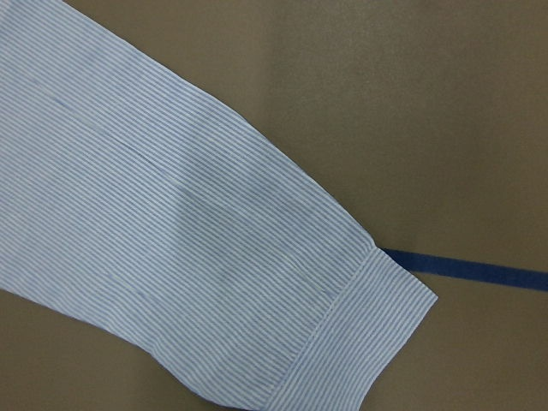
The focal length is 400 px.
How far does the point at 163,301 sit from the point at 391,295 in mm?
125

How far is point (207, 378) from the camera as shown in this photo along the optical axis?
213mm

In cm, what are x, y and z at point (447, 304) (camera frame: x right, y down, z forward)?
(9.2, 5.4, 21.2)

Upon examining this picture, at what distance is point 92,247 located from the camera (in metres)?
0.226

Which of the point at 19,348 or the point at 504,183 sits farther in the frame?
the point at 19,348

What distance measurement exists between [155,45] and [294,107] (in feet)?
0.290

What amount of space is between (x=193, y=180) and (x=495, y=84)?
6.74 inches

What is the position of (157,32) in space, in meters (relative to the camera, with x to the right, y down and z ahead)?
(-0.067, -0.099, 0.228)

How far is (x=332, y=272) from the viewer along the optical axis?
212 millimetres

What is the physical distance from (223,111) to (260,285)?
0.099 meters

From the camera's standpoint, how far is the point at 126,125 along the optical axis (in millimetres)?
226

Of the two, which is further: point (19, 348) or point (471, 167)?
point (19, 348)

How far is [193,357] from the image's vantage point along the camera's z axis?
21.6 centimetres

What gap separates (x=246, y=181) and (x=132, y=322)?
0.335 feet

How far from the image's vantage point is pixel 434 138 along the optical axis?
21.3cm

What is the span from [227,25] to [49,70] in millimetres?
108

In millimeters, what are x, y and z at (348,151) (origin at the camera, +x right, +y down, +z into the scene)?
(40, -29, 217)

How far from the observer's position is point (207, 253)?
0.220 m

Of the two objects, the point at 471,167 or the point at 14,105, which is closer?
the point at 471,167

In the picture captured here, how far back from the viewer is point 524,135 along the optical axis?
0.209 metres

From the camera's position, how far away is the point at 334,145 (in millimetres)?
218
